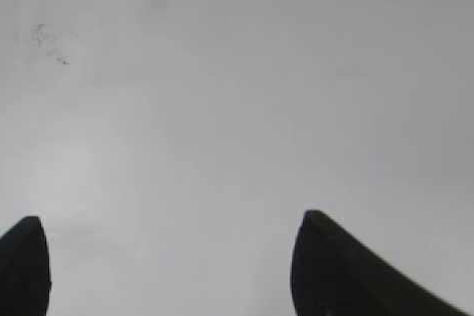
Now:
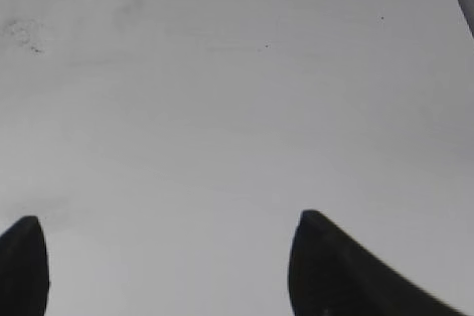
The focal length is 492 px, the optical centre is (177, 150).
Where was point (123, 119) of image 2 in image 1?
[146, 146]
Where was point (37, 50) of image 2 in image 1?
[64, 64]
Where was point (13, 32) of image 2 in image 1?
[40, 41]
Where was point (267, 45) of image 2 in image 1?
[296, 51]
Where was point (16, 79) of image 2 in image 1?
[46, 99]
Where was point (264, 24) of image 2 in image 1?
[296, 22]
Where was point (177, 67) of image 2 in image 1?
[201, 83]
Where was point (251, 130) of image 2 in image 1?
[269, 159]
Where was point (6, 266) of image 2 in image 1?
on the gripper
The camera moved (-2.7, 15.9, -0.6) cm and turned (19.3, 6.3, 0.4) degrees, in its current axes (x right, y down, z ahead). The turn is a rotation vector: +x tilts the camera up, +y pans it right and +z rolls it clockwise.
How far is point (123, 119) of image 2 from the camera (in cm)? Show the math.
In image 1: (146, 146)
Lens distortion: small
Corrected for the turn = (146, 146) rotated by (-19.3, -6.3, -0.4) degrees = (88, 320)
Disparity in y = 320 − 119 = 201 px
Pixels from centre = 320 − 150 = 170 px
Depth = (focal length × move down − pixels from centre × move ahead) ÷ disparity = (492 × 15.9 − 170 × (-0.6)) ÷ 201 = (7822.8 − (-102)) ÷ 201 = 7924.8 ÷ 201 = 39.4 cm
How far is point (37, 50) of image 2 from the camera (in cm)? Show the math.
In image 1: (64, 64)
Lens distortion: small
Corrected for the turn = (64, 64) rotated by (-19.3, -6.3, -0.4) degrees = (5, 232)
Disparity in y = 232 − 50 = 182 px
Pixels from centre = 232 − 150 = 82 px
Depth = (focal length × move down − pixels from centre × move ahead) ÷ disparity = (492 × 15.9 − 82 × (-0.6)) ÷ 182 = (7822.8 − (-49.2)) ÷ 182 = 7872 ÷ 182 = 43.3 cm
